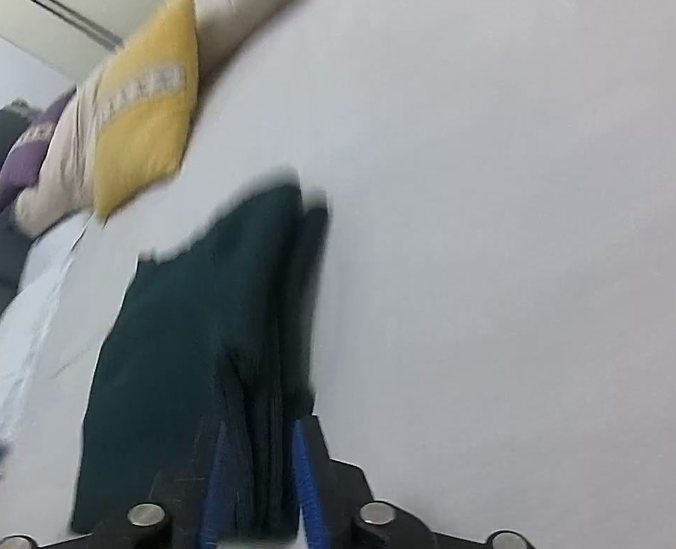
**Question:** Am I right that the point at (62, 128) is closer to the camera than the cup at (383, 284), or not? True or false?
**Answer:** This photo doesn't show any cup.

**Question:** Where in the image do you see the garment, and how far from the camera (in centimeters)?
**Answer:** (197, 361), 29.0 cm

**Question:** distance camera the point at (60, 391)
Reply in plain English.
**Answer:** 63.6 cm.

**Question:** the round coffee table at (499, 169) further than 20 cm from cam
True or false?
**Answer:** I don't see any round coffee table in this image.

